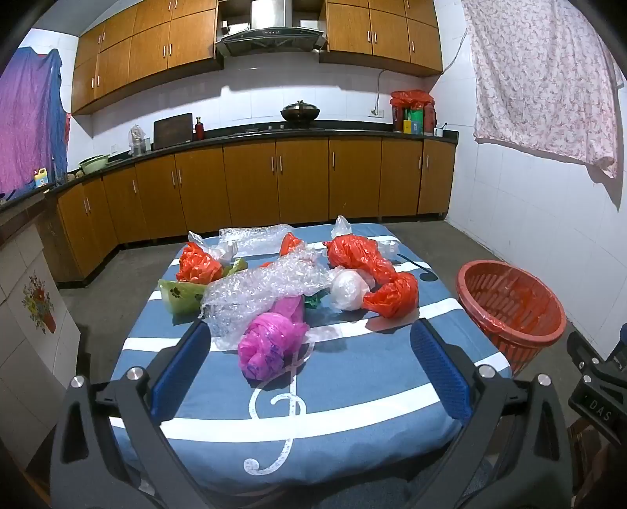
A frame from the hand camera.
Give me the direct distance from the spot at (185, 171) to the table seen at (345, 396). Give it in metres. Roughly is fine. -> approximately 1.77 metres
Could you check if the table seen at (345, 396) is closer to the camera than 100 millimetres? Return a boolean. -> false
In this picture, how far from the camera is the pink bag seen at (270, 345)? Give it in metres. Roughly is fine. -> approximately 0.24 metres
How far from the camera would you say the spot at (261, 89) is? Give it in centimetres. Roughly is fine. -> approximately 175 centimetres
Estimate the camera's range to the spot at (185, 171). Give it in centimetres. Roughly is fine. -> approximately 150 centimetres
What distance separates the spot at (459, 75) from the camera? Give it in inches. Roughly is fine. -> approximately 52 inches
